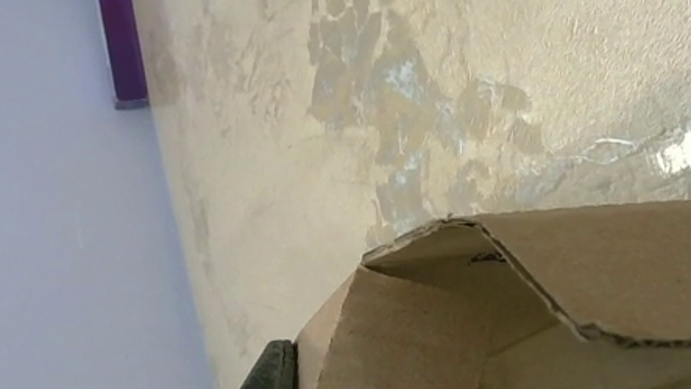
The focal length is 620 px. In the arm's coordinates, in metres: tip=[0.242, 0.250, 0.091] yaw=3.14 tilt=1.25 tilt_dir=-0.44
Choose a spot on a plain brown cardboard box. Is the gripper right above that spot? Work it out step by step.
Plain brown cardboard box: at (688, 386)
Going straight down, the gripper lands at: (562, 302)
Error right in the picture ≈ 0.042 m
Error up in the picture ≈ -0.001 m
Picture right, in the arm's axes = (cos(yaw), sin(yaw)) = (cos(3.14), sin(3.14)) = (-1.000, 0.002)
Picture up, in the arm's axes = (-sin(yaw), cos(yaw)) = (-0.002, -1.000)
Move = error right × picture right + error up × picture up = 0.042 × (-1.000, 0.002) + (-0.001) × (-0.002, -1.000) = (-0.042, 0.001) m
Target = tip + move = (0.242, 0.250) + (-0.042, 0.001) = (0.200, 0.251) m
Length of the move = √((-0.042)² + 0.001²) = 0.042 m
Lined up (within 0.02 m)? 0.042 ≥ 0.02, so no
